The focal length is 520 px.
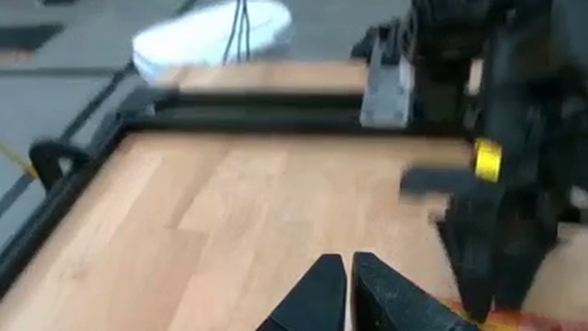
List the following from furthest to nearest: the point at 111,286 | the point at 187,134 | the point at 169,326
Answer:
the point at 187,134, the point at 111,286, the point at 169,326

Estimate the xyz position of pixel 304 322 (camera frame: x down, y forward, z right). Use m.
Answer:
(0.022, 0.073, 0.001)

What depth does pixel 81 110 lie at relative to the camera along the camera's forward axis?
7.979 ft

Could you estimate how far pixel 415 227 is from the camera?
1.476 feet

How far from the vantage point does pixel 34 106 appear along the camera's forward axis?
2510 mm

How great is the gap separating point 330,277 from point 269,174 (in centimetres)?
44.2

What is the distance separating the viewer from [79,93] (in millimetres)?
2569

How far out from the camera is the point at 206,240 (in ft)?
1.531

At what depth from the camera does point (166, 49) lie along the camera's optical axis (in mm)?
1324

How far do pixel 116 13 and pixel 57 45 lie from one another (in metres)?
0.480

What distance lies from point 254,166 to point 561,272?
0.303 meters

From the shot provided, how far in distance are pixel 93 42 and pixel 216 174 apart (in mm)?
2809

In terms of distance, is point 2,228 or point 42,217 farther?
point 2,228

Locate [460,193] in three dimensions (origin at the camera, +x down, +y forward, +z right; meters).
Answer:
(0.016, 0.297, 0.095)

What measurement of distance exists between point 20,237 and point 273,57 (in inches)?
38.46

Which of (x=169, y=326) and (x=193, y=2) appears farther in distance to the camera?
(x=193, y=2)

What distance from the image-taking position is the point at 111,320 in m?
0.407

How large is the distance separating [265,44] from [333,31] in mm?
1574

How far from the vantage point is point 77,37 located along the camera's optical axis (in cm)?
313.3

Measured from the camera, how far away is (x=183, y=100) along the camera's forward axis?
0.639 m

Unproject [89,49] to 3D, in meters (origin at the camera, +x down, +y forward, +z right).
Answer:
(-0.654, 2.986, -1.155)

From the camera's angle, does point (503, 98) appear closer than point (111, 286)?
Yes

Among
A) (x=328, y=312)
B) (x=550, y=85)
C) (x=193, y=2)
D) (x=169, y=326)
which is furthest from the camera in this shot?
(x=193, y=2)
